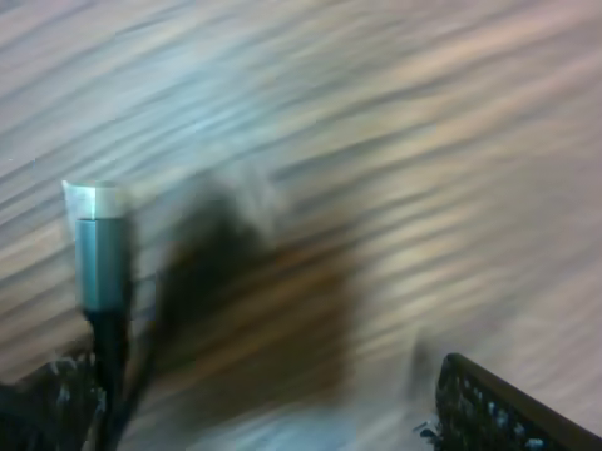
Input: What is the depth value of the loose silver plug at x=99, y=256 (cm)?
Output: Depth: 9.5cm.
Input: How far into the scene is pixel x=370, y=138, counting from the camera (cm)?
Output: It's roughly 10.9cm from the lens.
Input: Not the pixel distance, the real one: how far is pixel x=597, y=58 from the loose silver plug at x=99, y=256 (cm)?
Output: Approximately 14.8cm.
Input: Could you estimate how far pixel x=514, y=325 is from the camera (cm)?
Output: 11.9cm from the camera.
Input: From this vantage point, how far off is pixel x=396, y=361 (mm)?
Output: Around 112mm.
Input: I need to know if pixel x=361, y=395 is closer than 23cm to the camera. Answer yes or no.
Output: Yes
